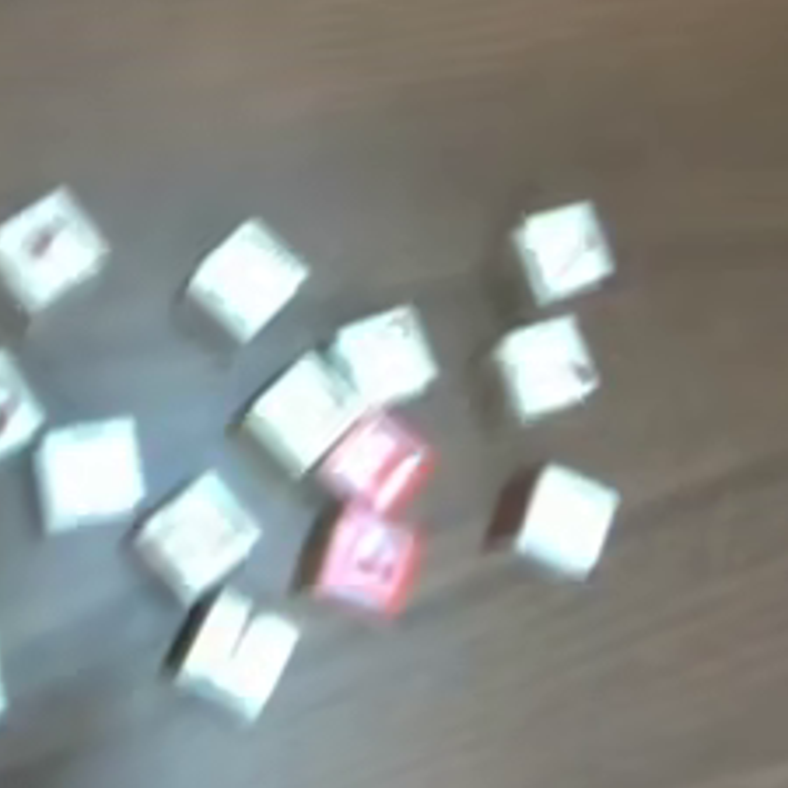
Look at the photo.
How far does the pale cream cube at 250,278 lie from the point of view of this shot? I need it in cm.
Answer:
41.3
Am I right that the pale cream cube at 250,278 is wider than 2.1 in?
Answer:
no
